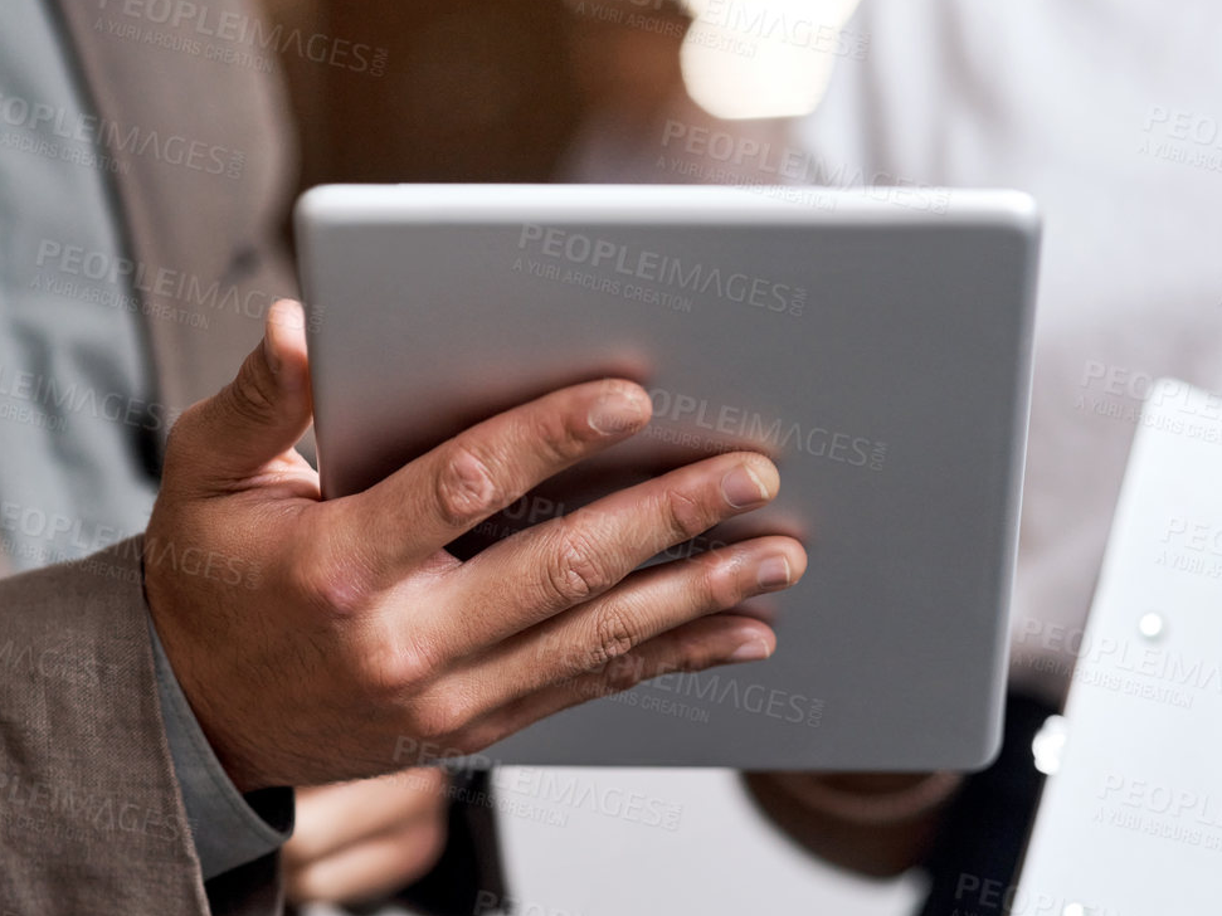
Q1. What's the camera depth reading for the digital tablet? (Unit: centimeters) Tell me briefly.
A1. Roughly 51.3 centimetres.

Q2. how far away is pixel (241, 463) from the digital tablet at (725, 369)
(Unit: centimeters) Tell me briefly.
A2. Roughly 14.2 centimetres.

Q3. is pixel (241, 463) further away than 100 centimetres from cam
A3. nope

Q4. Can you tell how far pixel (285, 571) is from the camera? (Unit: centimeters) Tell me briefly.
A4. 52.3 centimetres from the camera.

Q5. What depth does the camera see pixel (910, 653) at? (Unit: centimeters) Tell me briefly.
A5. Estimated at 59.3 centimetres.

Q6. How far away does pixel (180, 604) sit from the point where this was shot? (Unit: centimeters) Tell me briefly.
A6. Maybe 55.4 centimetres.

